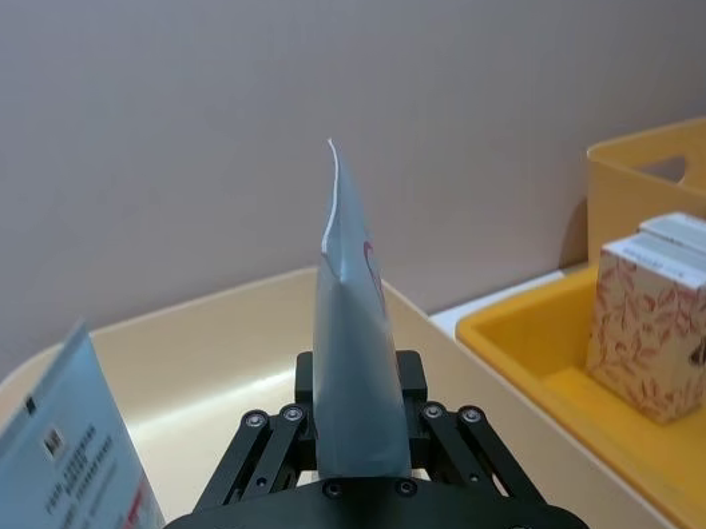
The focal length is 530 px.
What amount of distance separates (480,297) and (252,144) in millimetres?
251

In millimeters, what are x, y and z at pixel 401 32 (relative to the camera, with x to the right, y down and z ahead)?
(33, -157, 357)

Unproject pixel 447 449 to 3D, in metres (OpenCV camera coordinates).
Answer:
(0.027, 0.053, 0.151)

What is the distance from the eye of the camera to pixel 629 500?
20.2cm

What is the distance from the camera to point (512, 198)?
45.2 cm

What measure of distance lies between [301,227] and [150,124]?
12.2 cm

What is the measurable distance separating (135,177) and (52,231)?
0.195 feet

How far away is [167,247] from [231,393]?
0.117 m

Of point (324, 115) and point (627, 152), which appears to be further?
point (627, 152)

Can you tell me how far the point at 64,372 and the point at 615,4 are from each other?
46.5 centimetres

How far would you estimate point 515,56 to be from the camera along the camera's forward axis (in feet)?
1.314

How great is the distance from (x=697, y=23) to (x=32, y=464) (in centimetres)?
56.9

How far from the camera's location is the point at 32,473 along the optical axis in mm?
119

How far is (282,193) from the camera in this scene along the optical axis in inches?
14.36

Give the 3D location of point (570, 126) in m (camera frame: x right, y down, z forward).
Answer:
(0.184, -0.117, 0.449)

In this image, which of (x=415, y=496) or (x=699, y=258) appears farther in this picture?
(x=699, y=258)

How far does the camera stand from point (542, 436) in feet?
0.795

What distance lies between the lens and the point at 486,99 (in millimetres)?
404

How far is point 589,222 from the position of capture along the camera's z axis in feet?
1.494

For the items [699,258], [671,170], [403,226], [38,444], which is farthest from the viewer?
[671,170]

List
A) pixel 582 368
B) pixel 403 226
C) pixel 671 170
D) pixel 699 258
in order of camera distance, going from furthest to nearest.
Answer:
pixel 671 170, pixel 403 226, pixel 582 368, pixel 699 258

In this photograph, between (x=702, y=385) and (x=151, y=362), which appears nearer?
(x=702, y=385)

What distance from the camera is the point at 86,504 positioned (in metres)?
0.130
